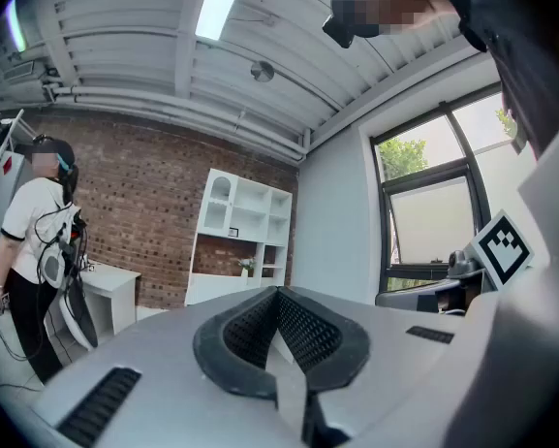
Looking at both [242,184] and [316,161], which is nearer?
[242,184]

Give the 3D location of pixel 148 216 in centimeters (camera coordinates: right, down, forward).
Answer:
(-135.2, -5.5, 121.2)

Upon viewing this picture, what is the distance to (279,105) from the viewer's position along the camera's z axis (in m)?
1.484

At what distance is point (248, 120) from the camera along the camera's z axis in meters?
1.672

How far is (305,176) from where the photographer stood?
213.0cm

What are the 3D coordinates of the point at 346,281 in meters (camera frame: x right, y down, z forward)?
(0.652, 0.571, 1.329)

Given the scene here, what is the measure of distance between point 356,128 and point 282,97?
0.947 metres

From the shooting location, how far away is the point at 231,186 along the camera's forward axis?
139.7 cm

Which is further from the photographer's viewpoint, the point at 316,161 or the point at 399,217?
the point at 316,161

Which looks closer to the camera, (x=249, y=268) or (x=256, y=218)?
(x=249, y=268)

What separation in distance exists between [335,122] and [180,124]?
1.944 meters

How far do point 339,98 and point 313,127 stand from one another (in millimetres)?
564

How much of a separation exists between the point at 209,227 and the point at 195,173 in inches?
28.86

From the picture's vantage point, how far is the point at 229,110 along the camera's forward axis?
1.545 meters

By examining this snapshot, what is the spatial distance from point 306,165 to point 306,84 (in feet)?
3.742

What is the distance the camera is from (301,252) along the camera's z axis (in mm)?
1943

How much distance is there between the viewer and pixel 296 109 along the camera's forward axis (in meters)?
1.525

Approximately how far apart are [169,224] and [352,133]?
2.310 meters

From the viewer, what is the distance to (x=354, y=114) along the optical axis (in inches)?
51.35

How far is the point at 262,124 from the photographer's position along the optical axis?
1.784 m

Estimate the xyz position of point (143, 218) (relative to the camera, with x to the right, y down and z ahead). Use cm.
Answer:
(-139.6, -3.3, 118.4)
